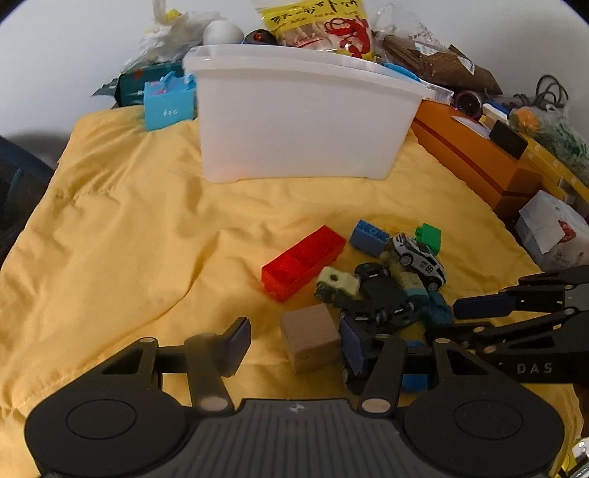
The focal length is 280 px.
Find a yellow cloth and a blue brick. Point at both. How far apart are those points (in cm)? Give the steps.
Yellow cloth: at (129, 220), depth ≈ 21.5 cm
Blue brick: at (369, 237), depth ≈ 22.7 cm
Difference in the image plane ≈ 21.4 cm
Depth difference = 22.7 − 21.5 = 1.2 cm
Distance = √(difference in the image plane² + depth difference²) = √(21.4² + 1.2²) = 21.4 cm
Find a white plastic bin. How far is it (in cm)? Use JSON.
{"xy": [302, 117], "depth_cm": 24.3}
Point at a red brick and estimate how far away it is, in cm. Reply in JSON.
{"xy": [303, 262], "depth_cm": 19.6}
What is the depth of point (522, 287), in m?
0.151
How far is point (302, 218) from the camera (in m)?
0.250
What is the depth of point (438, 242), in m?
0.226
